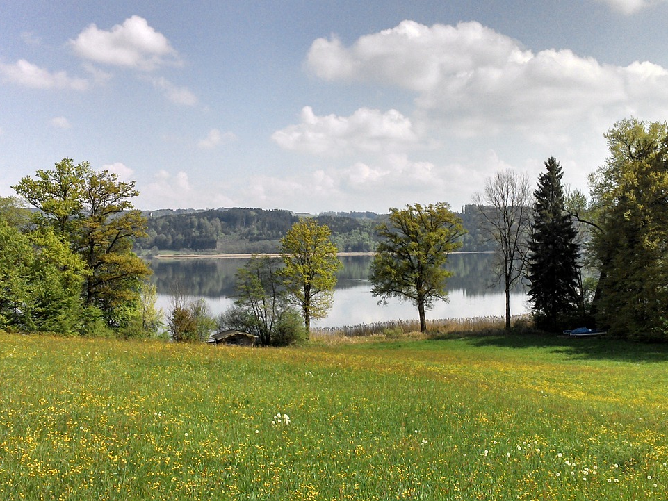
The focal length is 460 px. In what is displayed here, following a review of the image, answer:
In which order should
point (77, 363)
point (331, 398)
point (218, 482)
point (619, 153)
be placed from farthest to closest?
point (619, 153) > point (77, 363) > point (331, 398) > point (218, 482)

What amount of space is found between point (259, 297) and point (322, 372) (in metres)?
32.2

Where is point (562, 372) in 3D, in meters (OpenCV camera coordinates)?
(11.84, 6.33, 23.41)

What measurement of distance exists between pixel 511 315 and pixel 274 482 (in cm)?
5716

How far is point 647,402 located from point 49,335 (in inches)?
1089

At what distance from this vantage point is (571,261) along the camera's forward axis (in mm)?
45195

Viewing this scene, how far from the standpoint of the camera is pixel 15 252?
29480mm

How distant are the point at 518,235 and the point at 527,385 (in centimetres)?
3559

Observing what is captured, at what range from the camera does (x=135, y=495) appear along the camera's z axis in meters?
5.95

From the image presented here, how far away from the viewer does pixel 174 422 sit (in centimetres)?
896

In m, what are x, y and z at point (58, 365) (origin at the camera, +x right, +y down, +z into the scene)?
(-8.14, 3.40, 13.96)

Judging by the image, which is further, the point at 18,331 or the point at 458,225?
the point at 458,225

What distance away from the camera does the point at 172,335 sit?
44217 millimetres

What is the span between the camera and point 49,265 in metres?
30.4

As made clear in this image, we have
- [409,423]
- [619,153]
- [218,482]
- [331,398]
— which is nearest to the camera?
[218,482]

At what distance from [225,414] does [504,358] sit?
1006 inches

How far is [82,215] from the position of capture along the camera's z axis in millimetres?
36967

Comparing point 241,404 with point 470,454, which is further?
point 241,404

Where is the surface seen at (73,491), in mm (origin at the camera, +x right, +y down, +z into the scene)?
(-3286, 3050, 5943)

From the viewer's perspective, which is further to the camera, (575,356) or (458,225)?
(458,225)

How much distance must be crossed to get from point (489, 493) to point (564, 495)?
1147 millimetres

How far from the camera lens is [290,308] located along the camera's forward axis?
4505cm

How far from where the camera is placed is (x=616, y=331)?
38608 mm
